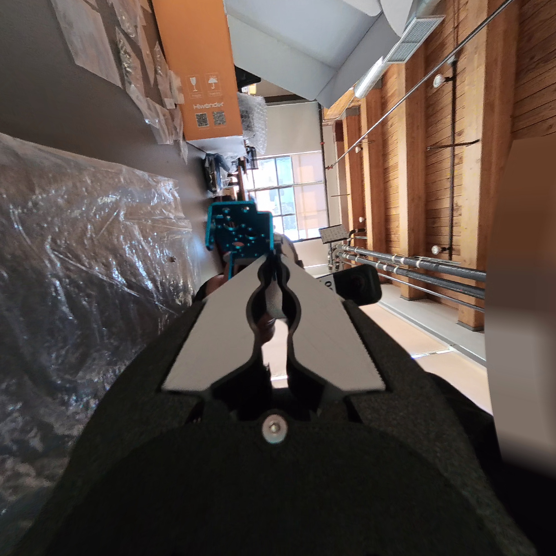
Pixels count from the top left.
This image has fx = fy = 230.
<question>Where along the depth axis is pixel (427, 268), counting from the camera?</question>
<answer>298.2 cm.</answer>
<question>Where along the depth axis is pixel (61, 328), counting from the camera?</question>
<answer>10.5 cm.</answer>
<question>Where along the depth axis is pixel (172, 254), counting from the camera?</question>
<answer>24.2 cm.</answer>
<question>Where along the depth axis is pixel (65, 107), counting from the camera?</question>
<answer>12.5 cm.</answer>
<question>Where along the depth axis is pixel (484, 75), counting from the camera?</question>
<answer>224.1 cm.</answer>
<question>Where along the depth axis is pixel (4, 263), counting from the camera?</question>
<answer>8.6 cm.</answer>
